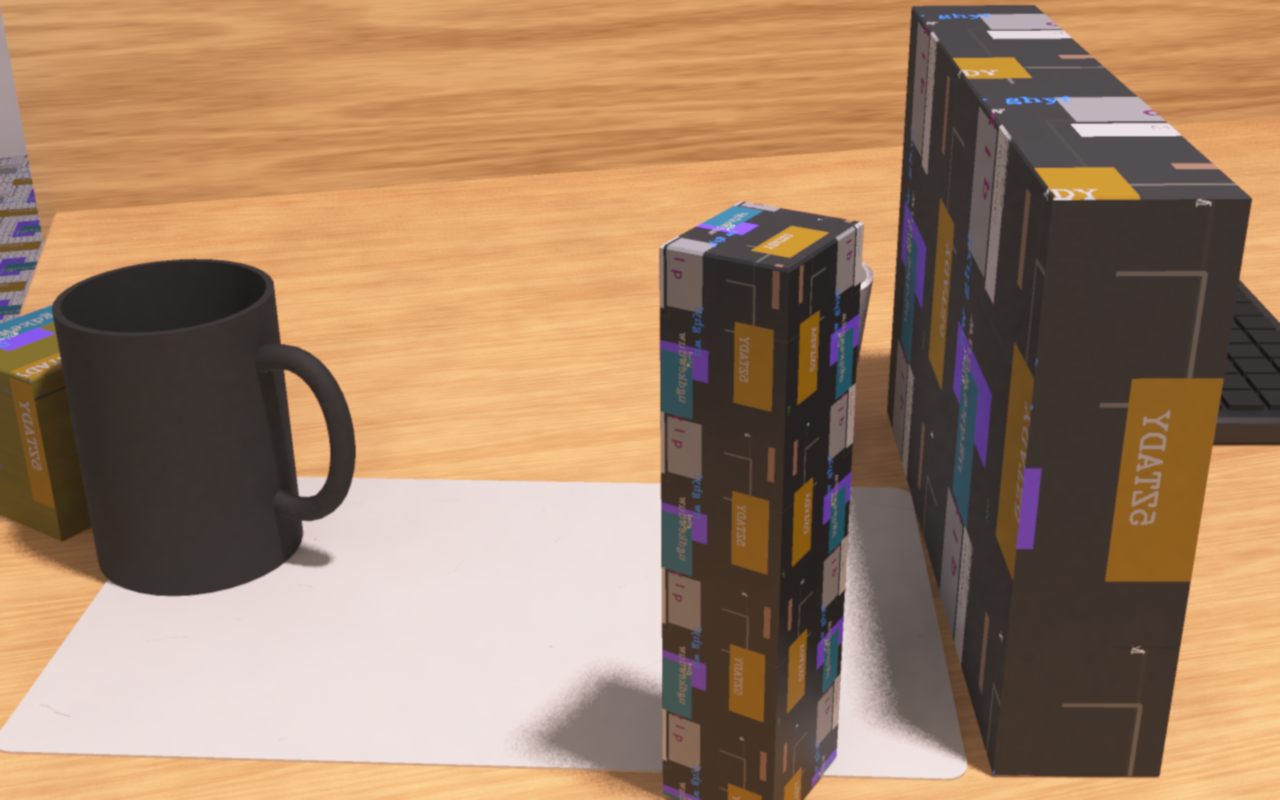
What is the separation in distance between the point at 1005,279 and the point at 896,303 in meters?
0.240

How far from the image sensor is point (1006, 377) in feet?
1.579

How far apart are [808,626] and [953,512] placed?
0.429ft

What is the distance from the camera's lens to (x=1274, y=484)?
685 millimetres

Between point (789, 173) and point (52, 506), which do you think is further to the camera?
point (789, 173)

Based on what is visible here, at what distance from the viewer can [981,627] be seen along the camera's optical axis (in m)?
0.522

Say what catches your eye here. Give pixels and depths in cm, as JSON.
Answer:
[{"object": "box", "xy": [755, 497], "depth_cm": 43.2}]

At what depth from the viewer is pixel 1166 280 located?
0.431m

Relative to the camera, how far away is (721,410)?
1.401ft

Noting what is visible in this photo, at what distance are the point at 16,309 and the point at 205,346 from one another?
221.3cm

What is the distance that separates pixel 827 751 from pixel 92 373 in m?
0.301

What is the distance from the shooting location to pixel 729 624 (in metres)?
0.454

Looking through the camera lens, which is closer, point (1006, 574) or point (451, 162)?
point (1006, 574)

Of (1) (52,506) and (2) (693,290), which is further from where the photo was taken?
(1) (52,506)

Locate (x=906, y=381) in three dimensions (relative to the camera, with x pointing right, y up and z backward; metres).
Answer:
(0.119, 0.008, -0.692)

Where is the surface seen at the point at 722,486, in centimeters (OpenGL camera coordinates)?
(2.3, -2.4, -43.7)

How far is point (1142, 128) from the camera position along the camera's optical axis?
0.485m

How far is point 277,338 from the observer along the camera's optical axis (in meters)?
0.608
